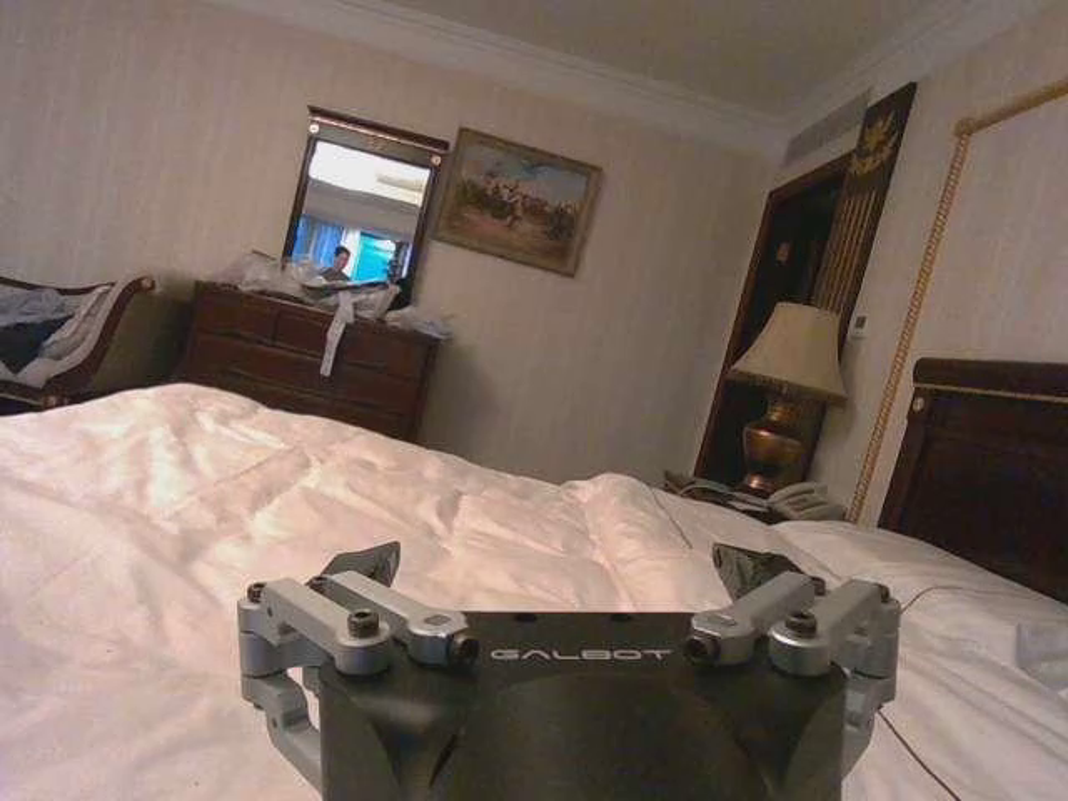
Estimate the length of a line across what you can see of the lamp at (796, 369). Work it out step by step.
True span ≈ 58.1 cm
Edge pixels: (744, 444), (836, 315)
Span in the image = sqrt((836 - 744)^2 + (444 - 315)^2) = 158 px
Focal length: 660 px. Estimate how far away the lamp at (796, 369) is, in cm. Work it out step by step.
Distance from the camera = focal length * true span / span in the image = 660 * 58.1 / 158 = 242.7 cm
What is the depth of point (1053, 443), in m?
1.51
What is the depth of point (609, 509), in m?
1.42
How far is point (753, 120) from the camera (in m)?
3.68
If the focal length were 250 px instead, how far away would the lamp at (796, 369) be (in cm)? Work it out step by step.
Distance from the camera = focal length * true span / span in the image = 250 * 58.1 / 158 = 91.9 cm
